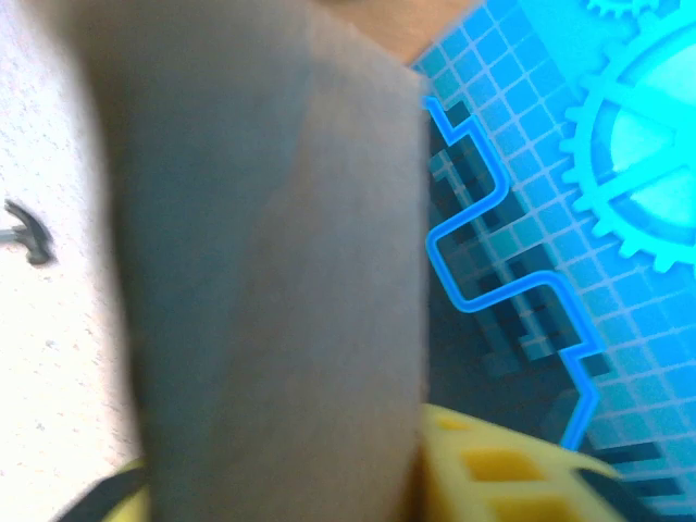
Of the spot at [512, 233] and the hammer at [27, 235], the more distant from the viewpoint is the spot at [512, 233].
